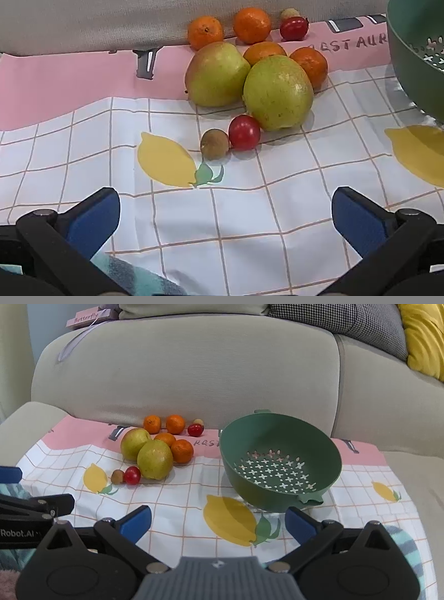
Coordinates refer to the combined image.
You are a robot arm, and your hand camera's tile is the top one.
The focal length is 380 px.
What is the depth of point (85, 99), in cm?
39.6
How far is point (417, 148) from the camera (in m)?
0.324
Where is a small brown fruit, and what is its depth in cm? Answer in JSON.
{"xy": [214, 143], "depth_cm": 33.6}
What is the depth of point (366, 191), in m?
0.298
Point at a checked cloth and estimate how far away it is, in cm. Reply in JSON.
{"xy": [274, 210], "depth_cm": 29.9}
